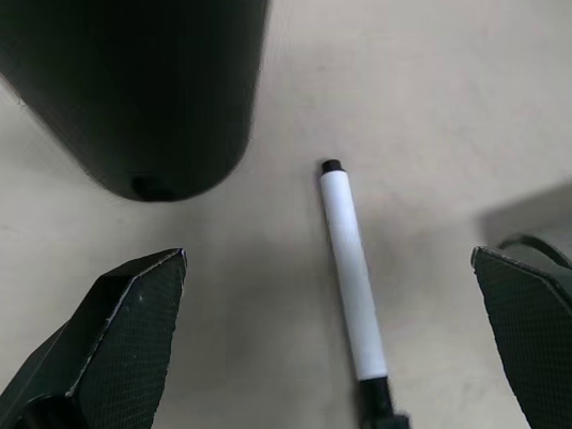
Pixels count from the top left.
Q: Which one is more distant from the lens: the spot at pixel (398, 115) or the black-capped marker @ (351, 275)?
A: The spot at pixel (398, 115) is further.
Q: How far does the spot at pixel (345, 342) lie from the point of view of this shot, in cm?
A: It's 12.1cm away.
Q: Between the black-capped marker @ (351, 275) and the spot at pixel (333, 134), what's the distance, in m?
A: Estimated: 0.054m.
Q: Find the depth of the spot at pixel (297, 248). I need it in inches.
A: It's roughly 5.2in from the lens.
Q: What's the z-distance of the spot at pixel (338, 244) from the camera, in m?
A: Roughly 0.129m from the viewpoint.
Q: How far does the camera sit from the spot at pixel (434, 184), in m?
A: Estimated at 0.147m.
